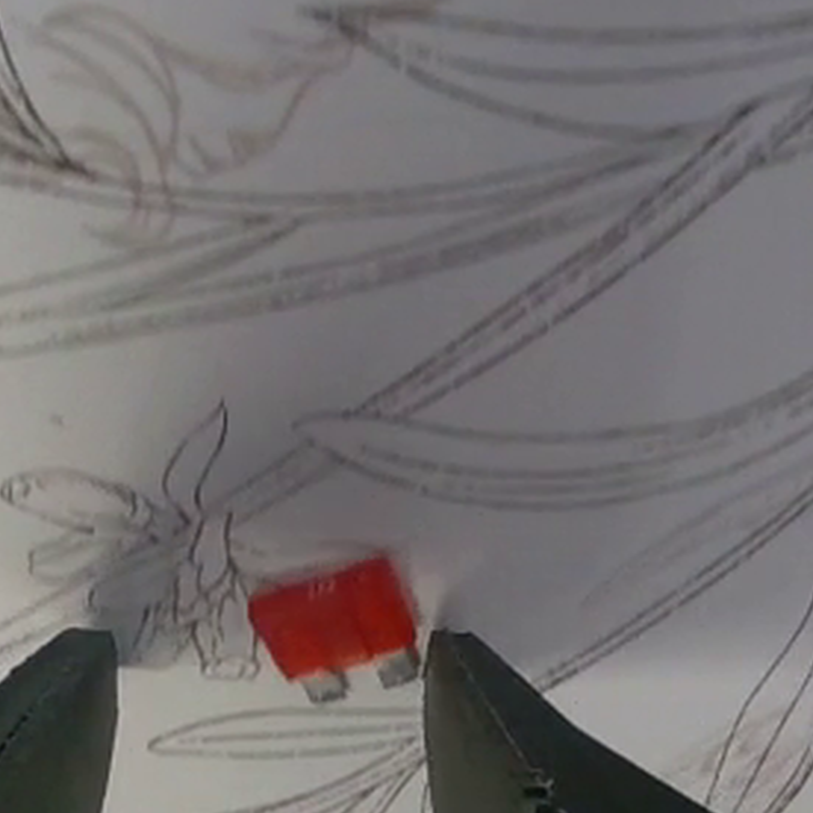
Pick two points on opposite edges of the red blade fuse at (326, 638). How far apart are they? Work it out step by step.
Real span ≈ 1.9 cm
Endpoints: (271, 654), (413, 613)
Apparent span = √((413 − 271)² + (654 − 613)²) = 148 px
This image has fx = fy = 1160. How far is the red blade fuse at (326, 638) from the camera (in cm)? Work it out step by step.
Depth = focal length × real span ÷ apparent span = 1160 × 1.9 ÷ 148 = 14.9 cm
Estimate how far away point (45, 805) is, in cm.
10.5
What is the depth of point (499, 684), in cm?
12.0
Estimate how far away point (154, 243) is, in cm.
12.5
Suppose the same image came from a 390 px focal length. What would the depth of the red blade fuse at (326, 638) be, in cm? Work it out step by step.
Depth = focal length × real span ÷ apparent span = 390 × 1.9 ÷ 148 = 5.0 cm
